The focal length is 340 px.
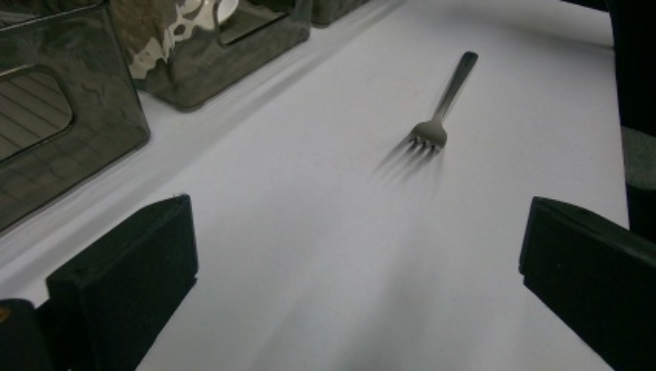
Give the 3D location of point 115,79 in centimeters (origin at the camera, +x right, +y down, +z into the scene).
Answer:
(-10.3, -5.1, 16.1)

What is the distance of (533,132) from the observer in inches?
9.65

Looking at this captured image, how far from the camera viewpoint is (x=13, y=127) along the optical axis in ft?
0.612

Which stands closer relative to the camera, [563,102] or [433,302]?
[433,302]

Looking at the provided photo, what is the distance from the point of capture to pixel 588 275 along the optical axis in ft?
0.230

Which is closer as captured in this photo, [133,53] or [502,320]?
[502,320]

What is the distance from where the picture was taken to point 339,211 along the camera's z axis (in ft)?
0.590

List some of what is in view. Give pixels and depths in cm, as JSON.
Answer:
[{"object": "fork", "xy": [438, 116], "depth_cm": 24.3}]

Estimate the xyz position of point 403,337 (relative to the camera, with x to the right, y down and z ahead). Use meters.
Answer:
(0.031, 0.063, 0.139)

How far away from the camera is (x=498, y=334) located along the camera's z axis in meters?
0.144

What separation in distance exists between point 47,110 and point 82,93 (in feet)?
0.242

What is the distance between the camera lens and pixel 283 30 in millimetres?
263

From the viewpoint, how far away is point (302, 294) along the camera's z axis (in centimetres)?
14.8

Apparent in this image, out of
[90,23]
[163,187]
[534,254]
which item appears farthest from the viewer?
[163,187]

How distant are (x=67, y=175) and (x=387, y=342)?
0.551 feet

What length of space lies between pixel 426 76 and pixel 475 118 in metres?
0.061

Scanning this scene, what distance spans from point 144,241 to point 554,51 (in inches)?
16.26

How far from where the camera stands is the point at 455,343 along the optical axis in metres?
0.139
